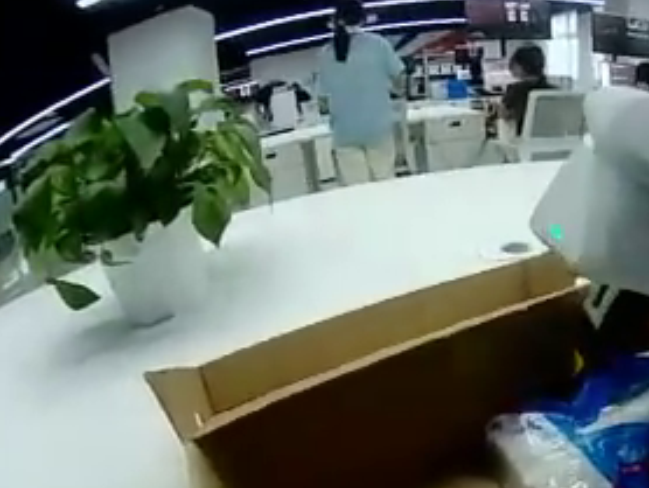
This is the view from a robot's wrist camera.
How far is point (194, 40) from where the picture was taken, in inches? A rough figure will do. 209
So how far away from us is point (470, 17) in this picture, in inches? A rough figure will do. 114
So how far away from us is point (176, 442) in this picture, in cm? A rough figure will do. 37
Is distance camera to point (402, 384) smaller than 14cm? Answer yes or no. no
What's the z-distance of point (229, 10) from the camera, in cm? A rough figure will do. 565
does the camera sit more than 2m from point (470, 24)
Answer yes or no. yes
